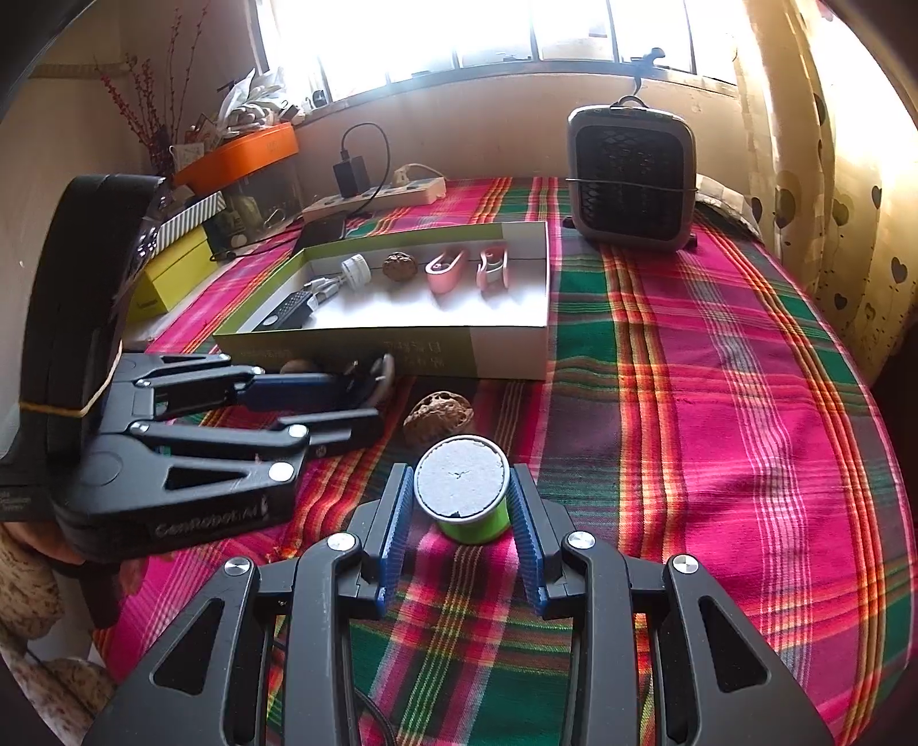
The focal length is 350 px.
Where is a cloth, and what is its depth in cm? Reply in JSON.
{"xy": [699, 415], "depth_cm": 14.9}
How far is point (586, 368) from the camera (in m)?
0.186
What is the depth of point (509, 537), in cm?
12.7
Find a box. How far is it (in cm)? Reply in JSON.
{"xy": [470, 333], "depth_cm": 17.1}
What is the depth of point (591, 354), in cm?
19.2
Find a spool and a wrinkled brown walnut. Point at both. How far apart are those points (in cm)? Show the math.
Spool: pixel (463, 475), depth ~ 11.9 cm
Wrinkled brown walnut: pixel (441, 415), depth ~ 14.7 cm
Gap in the image plane ~ 2.0 cm
Depth gap = 14.7 - 11.9 = 2.8 cm
Distance = sqrt(gap in the image plane**2 + depth gap**2) = sqrt(2.0**2 + 2.8**2) = 3.4 cm
